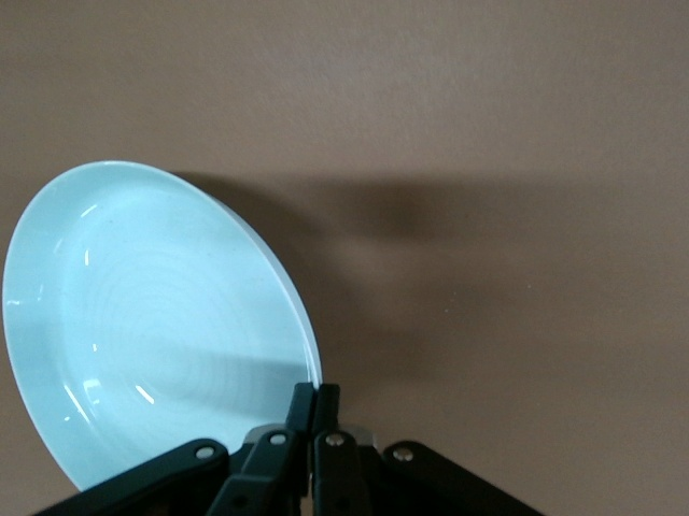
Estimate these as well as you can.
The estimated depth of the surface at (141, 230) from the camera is 18.3 cm.
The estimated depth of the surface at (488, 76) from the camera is 18.3 cm.
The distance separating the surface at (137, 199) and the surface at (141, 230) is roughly 1.4 cm.
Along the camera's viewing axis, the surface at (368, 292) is 21.8 cm out.
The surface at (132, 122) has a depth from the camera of 20.3 cm.
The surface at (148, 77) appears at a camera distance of 19.7 cm.
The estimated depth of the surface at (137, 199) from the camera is 17.7 cm.
